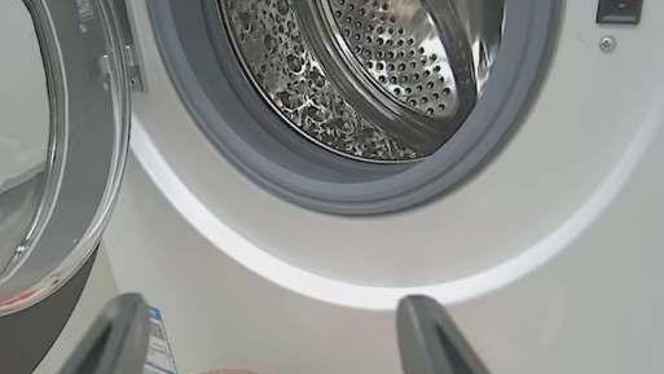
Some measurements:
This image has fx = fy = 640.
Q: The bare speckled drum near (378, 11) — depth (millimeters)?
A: 743 millimeters from the camera.
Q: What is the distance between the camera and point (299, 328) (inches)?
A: About 22.2 inches from the camera.
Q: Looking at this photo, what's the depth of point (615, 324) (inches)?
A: About 16.7 inches.
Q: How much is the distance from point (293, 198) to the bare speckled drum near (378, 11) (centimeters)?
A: Somewhere around 30.7 centimeters.
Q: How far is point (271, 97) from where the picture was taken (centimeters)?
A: 56.5 centimeters.
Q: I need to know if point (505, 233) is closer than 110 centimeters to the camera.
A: yes
